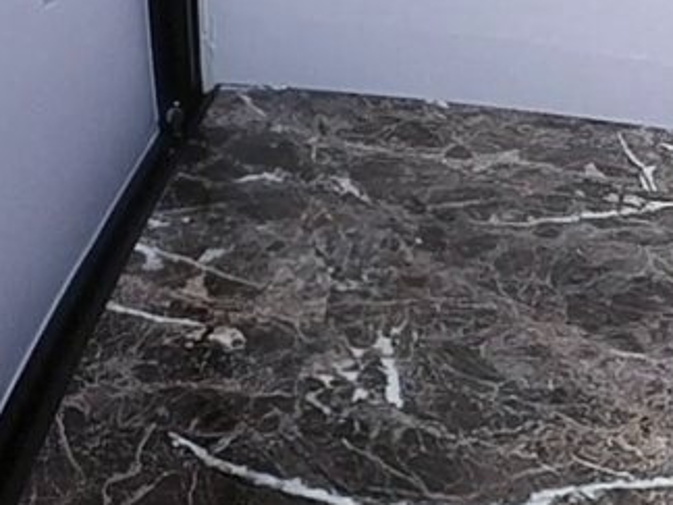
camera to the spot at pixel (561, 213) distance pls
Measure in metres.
About 0.387 metres.
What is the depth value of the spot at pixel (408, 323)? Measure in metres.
About 0.317 metres.
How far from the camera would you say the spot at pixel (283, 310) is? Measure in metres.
About 0.321 metres.
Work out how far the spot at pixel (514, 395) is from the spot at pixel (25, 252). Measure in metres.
About 0.242 metres.
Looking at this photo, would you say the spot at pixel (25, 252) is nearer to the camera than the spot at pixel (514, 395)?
No.
